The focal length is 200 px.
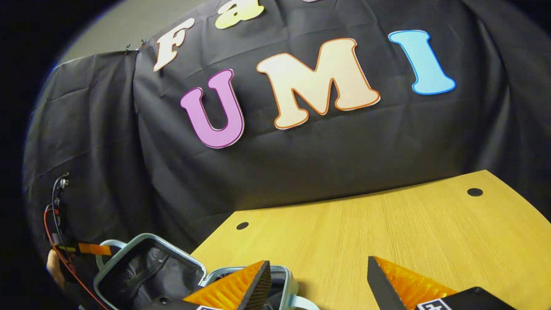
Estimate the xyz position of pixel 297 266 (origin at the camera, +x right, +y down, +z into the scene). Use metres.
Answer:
(0.043, 0.318, 0.418)

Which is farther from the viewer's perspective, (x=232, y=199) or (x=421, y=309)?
(x=232, y=199)

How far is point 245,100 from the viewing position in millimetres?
690

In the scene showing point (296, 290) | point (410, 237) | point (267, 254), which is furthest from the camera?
point (267, 254)

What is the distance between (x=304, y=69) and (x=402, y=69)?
0.34 meters

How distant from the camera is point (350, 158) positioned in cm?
63.2

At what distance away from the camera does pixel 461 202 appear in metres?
0.38

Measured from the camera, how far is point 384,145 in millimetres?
585

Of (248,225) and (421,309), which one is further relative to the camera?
(248,225)

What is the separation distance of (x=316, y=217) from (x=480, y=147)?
74.5 cm

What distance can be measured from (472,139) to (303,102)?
67.2cm

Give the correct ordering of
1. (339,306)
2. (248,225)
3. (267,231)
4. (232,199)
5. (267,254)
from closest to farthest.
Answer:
(339,306) < (267,254) < (267,231) < (248,225) < (232,199)

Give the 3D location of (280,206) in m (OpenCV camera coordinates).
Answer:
(0.015, 0.239, 0.778)

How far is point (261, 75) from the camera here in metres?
0.66

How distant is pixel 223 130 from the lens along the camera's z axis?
734mm

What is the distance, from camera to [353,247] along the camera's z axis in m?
0.42

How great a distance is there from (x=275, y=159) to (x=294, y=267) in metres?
0.42

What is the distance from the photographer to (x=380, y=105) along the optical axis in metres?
0.56

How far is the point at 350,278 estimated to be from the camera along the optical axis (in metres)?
0.32

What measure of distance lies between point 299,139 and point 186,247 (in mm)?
897

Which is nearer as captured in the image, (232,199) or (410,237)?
(410,237)

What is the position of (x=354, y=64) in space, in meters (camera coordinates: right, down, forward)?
(0.242, -0.358, 0.555)

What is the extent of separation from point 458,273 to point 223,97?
0.91 meters
